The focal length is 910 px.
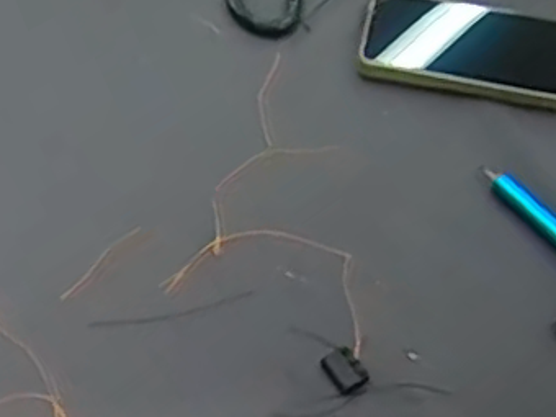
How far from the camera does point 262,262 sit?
1.504 feet

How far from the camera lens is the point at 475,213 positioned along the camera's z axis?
49.2 cm

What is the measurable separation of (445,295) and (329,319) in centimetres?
6.0

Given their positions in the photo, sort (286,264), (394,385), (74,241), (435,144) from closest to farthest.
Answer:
(394,385), (286,264), (435,144), (74,241)

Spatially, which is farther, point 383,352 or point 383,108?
point 383,108

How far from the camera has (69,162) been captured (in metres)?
0.574

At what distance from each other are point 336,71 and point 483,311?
0.598ft

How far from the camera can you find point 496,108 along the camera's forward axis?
54.0 cm

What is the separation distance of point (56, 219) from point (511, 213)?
282 millimetres

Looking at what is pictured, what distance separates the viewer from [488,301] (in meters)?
0.449

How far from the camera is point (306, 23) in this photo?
0.583 m

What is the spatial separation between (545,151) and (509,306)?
13.7 centimetres

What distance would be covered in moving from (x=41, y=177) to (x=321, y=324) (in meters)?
0.240

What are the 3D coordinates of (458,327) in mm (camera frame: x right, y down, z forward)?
(86, 57, 437)

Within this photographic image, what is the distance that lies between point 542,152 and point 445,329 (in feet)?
0.529

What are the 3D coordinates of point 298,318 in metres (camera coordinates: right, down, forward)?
(0.010, 0.053, 0.442)

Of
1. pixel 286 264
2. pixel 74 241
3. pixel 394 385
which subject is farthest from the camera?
pixel 74 241

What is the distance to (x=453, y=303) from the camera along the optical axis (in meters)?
0.446

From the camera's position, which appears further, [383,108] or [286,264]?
[383,108]

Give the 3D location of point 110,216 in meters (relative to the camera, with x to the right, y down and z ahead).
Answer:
(-0.104, 0.005, 0.563)

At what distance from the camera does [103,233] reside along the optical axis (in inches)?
22.33

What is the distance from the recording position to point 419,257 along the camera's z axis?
0.465 meters

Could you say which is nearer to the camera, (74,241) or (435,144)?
(435,144)
